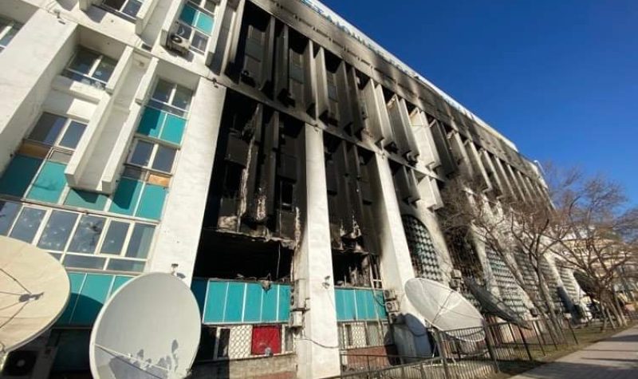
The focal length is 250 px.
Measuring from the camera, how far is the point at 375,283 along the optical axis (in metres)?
17.2

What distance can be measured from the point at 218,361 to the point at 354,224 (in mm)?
10961

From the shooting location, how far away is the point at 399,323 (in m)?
15.5

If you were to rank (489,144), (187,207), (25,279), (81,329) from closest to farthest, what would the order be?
1. (25,279)
2. (81,329)
3. (187,207)
4. (489,144)

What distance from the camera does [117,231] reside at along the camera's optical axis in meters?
9.66

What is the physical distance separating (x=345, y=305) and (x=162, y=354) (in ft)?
32.7

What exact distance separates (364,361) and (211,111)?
53.1ft

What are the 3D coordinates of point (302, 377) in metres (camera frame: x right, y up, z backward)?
(-0.73, -8.44, -11.27)

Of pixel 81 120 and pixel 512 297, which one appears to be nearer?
pixel 81 120

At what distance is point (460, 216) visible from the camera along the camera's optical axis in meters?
24.6

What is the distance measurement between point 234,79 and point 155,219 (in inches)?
405

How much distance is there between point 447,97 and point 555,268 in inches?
1257

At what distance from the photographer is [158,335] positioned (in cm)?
710

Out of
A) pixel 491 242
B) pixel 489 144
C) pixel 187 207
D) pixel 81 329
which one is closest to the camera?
pixel 81 329

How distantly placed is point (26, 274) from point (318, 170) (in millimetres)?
13619

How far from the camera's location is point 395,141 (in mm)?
25625

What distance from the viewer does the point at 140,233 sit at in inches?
395

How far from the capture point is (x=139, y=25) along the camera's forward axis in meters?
13.4

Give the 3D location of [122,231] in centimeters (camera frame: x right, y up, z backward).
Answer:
(-763, -164, -975)

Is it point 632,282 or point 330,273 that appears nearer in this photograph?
point 330,273

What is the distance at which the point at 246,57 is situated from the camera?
725 inches

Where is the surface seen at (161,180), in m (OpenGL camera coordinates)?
(-7.30, 0.41, -11.64)
